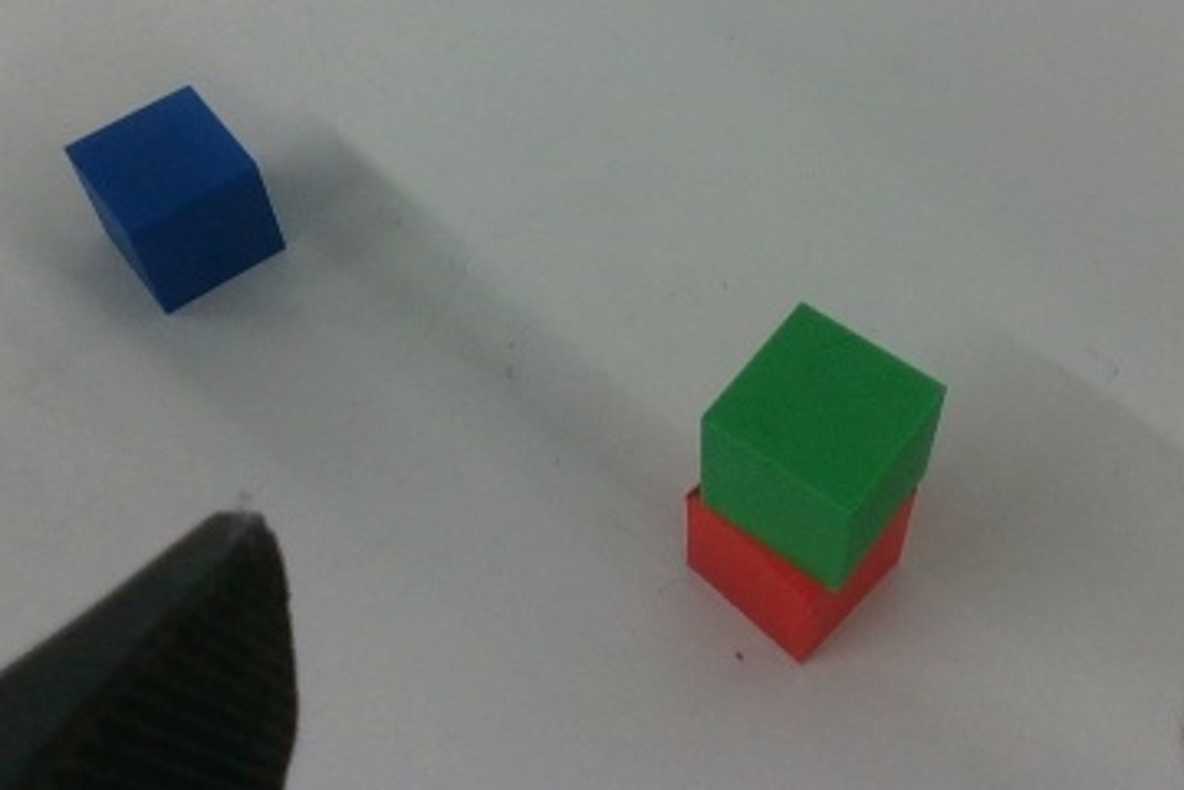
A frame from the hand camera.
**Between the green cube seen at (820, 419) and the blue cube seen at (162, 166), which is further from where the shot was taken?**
blue cube

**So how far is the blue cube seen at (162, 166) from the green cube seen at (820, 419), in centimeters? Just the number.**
26.2

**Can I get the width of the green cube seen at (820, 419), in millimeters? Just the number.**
58

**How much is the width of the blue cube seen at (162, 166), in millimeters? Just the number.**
53

